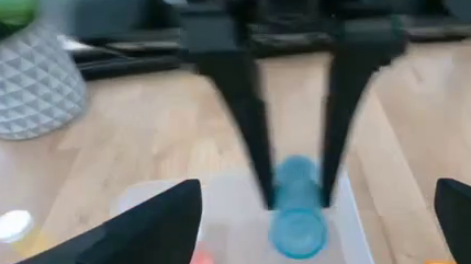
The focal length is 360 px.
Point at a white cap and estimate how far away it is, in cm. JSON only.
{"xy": [11, 226], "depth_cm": 27.8}
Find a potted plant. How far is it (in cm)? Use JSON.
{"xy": [6, 70], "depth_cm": 39.6}
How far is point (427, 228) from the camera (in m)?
0.312
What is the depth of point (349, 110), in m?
0.152
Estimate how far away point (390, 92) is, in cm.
46.1
